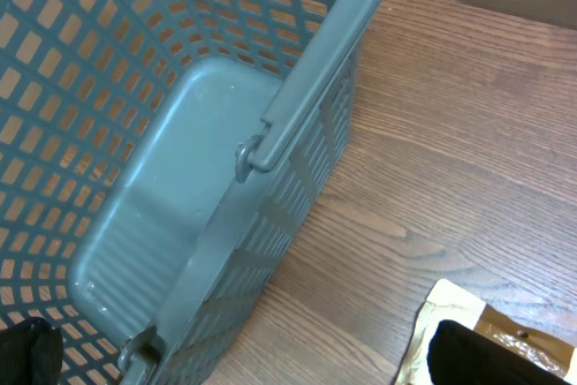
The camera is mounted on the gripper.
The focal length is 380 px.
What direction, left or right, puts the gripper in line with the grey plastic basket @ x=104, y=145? Left, I think.
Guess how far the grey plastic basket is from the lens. The camera is 17.1 inches from the grey plastic basket.
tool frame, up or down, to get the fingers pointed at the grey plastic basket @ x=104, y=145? In the gripper's own frame, the vertical direction toward the grey plastic basket @ x=104, y=145 is down.
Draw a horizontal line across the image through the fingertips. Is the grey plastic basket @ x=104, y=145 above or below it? The grey plastic basket @ x=104, y=145 appears above the fingertips in the image.
